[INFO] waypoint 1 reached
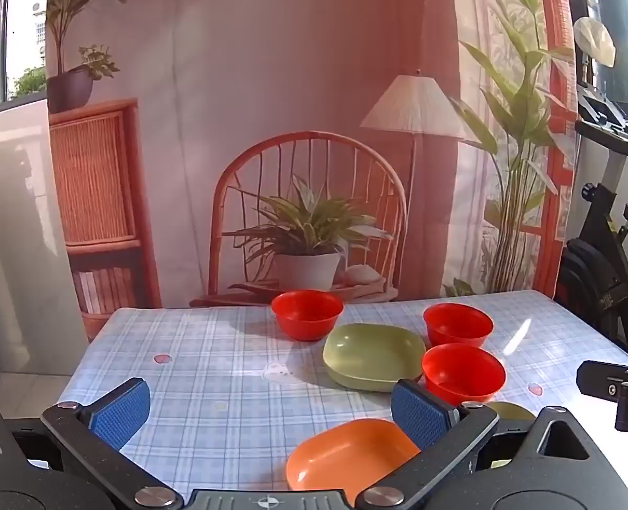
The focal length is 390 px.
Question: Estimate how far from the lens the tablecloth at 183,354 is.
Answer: 22.2 inches

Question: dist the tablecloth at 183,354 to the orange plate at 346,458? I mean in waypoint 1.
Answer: 12.3 inches

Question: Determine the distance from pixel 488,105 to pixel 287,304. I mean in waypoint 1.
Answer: 24.5 inches

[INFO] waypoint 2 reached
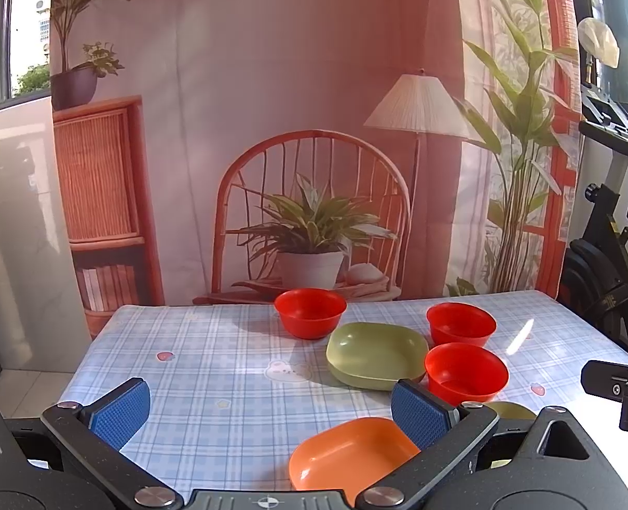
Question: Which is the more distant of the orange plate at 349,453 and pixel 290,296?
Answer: pixel 290,296

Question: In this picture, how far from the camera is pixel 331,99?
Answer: 28.1 inches

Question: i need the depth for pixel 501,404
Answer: 16.4 inches

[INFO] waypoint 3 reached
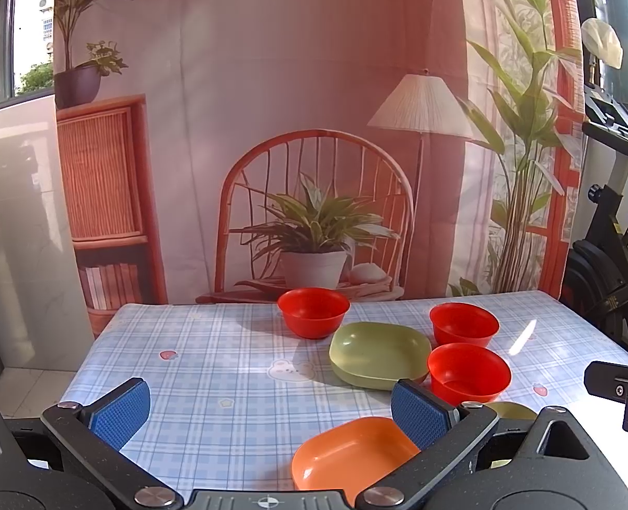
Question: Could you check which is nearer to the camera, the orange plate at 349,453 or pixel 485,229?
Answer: the orange plate at 349,453

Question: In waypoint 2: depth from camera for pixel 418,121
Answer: 29.6 inches

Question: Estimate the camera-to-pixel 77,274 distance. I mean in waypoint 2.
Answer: 29.4 inches

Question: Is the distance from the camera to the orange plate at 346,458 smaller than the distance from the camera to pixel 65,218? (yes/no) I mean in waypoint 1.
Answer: yes

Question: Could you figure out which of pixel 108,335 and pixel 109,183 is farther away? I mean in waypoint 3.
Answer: pixel 109,183

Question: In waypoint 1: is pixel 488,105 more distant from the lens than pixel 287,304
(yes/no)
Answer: yes

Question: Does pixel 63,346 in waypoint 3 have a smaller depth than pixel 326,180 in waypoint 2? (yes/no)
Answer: no

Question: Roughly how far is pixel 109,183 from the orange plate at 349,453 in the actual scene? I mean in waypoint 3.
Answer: 26.0 inches

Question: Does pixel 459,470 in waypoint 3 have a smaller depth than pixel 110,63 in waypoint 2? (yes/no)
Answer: yes

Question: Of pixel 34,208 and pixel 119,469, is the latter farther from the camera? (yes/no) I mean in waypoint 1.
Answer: no

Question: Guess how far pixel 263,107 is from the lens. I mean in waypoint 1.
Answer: 27.6 inches

